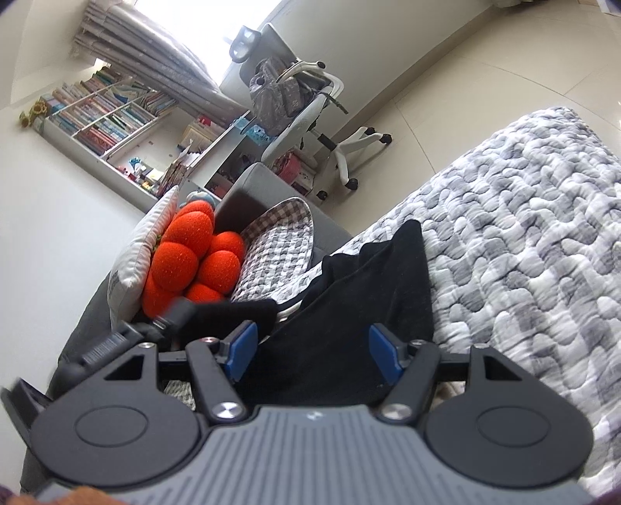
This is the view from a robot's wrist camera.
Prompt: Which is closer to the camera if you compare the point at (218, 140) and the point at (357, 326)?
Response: point at (357, 326)

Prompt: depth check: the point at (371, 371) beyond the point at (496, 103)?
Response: no

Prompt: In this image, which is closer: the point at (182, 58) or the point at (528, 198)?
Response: point at (528, 198)

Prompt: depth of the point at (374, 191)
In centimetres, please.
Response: 132.1

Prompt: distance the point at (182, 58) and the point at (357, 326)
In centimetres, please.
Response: 227.0

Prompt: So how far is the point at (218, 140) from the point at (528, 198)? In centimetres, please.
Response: 163.7

